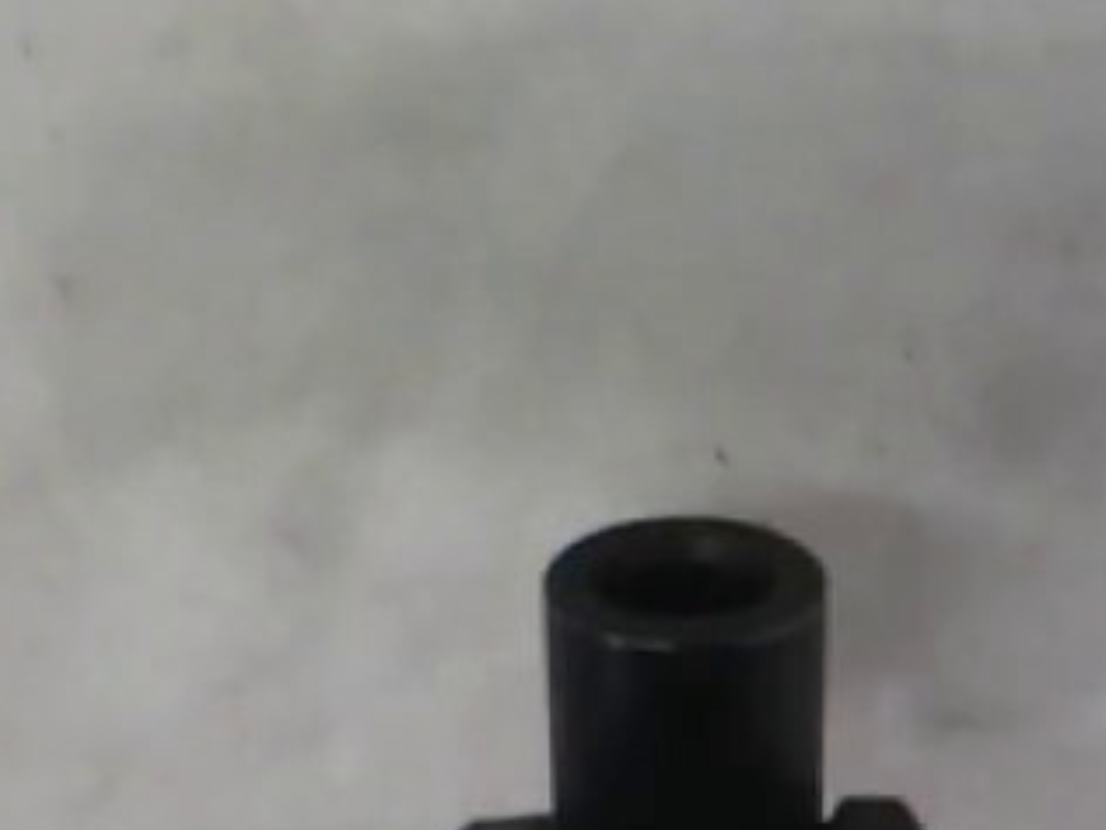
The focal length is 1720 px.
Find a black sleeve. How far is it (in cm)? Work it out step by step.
Position in the image: (684, 786)
Edges: (551, 807), (820, 807)
Apparent size = 820 - 551 = 269 px
Real size: about 1.7 cm
Distance from the camera = focal length * real size / apparent size = 1720 * 1.7 / 269 = 10.9 cm
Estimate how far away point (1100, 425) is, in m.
0.14
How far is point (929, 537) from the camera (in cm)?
13.9
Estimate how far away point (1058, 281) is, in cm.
13.0
